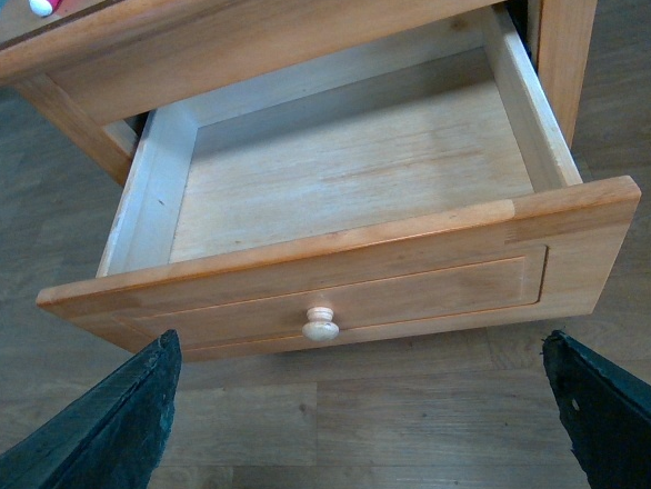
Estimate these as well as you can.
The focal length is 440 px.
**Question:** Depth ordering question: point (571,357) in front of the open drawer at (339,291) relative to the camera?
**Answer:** Yes

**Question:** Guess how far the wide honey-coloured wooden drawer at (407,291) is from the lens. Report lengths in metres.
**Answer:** 0.284 m

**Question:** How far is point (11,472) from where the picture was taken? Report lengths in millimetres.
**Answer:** 61 mm

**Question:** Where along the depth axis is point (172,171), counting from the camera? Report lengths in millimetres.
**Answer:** 466 mm

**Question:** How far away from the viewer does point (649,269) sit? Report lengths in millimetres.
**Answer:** 569 mm

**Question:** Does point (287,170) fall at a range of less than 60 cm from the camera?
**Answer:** Yes

